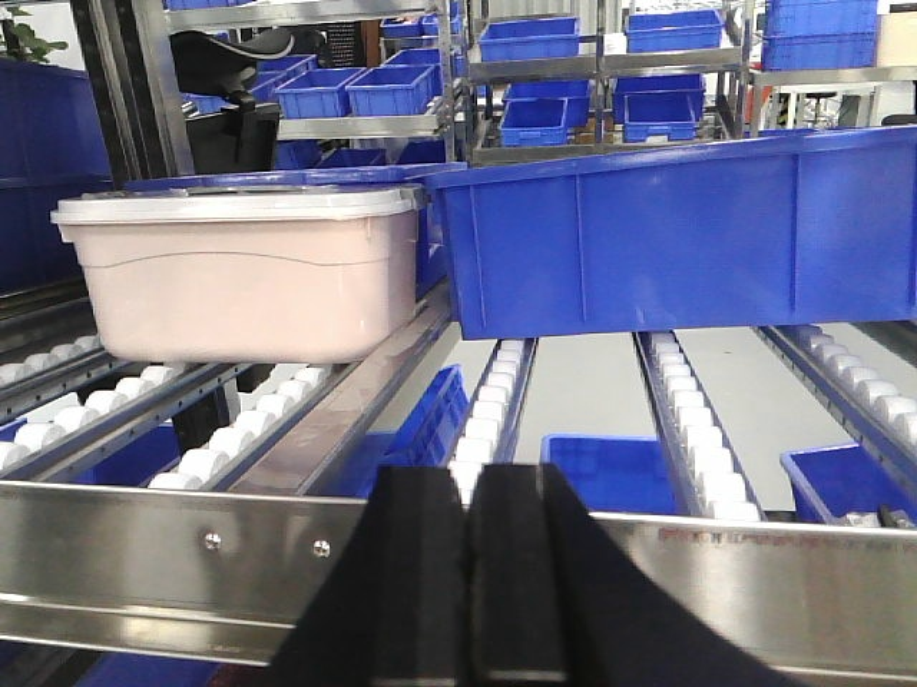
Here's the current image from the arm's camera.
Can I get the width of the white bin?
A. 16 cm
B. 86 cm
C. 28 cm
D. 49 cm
A.
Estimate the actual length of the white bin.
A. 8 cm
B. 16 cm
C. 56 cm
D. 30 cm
D.
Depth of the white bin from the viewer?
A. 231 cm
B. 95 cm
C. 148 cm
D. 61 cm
D.
